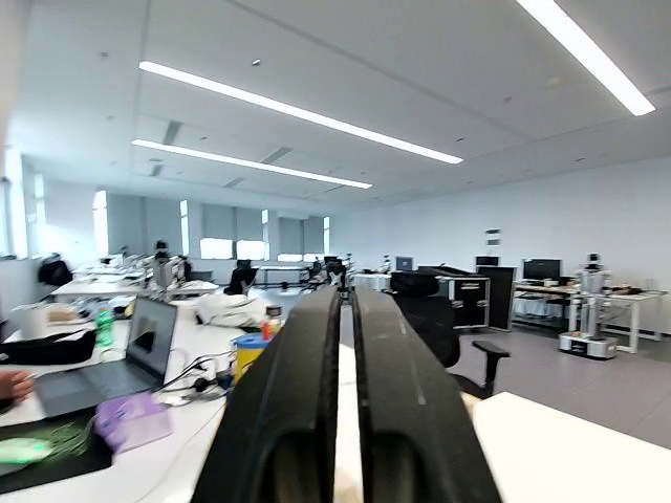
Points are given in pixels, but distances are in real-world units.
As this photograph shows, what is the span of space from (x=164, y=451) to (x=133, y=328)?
0.594m

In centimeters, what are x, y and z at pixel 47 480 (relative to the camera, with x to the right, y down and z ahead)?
(-48.8, 34.3, 51.4)

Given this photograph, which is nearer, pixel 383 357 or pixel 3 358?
pixel 383 357

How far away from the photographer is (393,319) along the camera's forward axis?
0.075 meters

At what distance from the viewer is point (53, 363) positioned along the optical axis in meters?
1.032

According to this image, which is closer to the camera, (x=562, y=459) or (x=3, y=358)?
(x=562, y=459)

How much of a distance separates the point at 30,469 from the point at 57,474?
5.3 cm

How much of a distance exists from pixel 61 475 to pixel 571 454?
92.5 cm

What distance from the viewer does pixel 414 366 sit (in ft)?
0.213

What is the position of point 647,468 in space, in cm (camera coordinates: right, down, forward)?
(55.6, 35.6, 56.2)

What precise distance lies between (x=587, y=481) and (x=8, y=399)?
1.274 m

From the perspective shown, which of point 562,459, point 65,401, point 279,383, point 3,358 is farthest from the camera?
point 3,358

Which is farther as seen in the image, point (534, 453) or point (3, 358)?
point (3, 358)

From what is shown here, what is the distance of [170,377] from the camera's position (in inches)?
37.25

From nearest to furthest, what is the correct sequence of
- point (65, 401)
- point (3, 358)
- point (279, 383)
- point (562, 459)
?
point (279, 383)
point (562, 459)
point (65, 401)
point (3, 358)

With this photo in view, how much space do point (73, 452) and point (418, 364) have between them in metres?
0.804

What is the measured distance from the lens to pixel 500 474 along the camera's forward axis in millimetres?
558

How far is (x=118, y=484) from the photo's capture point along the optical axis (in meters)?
0.517

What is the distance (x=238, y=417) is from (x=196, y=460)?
0.660 meters

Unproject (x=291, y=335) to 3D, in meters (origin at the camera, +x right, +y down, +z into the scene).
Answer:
(-0.011, 0.014, 0.072)

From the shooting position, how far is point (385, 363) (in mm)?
65

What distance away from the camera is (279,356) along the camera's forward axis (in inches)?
2.70

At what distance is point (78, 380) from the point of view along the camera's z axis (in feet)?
2.978
